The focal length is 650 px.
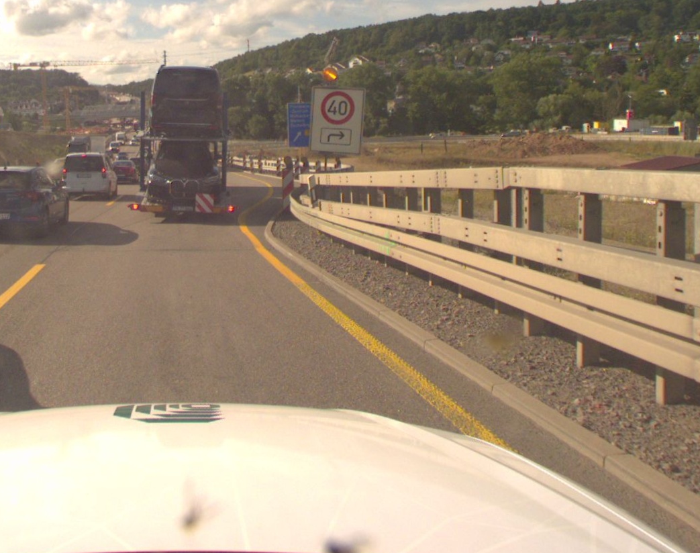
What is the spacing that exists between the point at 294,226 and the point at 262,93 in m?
3.74

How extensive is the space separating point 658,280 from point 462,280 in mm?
1969

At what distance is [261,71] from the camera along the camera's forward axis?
15.7 metres

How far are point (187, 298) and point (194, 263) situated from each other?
2540 mm

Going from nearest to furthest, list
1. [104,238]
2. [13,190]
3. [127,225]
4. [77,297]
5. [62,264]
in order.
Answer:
[77,297] < [62,264] < [13,190] < [104,238] < [127,225]

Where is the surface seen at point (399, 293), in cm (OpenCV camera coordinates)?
(46, 17, 750)

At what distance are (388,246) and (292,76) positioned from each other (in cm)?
928

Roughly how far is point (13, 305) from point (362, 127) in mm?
10989

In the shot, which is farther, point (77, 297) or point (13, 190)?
point (13, 190)

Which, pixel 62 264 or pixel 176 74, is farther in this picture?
pixel 176 74

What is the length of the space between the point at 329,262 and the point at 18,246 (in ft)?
18.8

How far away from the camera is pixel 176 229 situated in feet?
46.0

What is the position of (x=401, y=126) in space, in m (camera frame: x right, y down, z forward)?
(1.15, -3.47, 16.01)

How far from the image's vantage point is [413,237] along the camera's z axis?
7914 millimetres

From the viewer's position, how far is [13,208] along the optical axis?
36.5 feet

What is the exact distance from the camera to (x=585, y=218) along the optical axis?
4976 millimetres

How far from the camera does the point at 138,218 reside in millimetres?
16169

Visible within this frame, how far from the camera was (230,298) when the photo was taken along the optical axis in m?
7.20

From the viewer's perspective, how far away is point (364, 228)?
8436mm

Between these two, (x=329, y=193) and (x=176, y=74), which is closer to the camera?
(x=329, y=193)

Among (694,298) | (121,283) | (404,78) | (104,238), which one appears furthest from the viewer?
(404,78)

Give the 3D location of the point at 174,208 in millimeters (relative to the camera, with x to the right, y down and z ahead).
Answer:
(-4085, -1485, 15104)

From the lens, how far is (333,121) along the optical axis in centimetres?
1608
